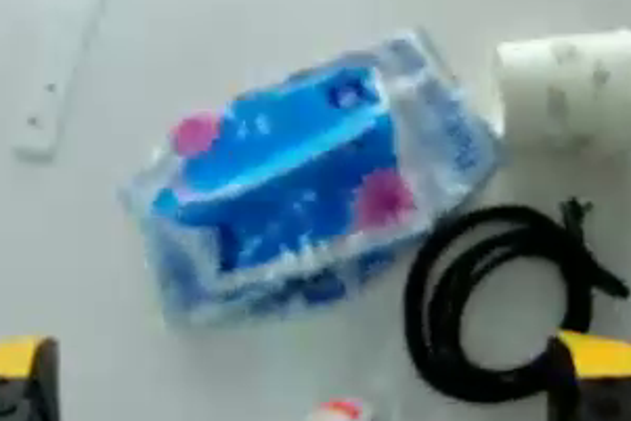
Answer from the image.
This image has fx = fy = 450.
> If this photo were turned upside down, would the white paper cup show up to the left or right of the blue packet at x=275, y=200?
left
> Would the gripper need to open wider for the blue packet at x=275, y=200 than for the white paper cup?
yes
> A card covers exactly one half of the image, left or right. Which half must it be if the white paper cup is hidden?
right
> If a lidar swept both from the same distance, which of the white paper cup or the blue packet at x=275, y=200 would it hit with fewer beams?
the white paper cup
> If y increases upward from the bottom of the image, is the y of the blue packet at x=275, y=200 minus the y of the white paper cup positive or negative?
negative
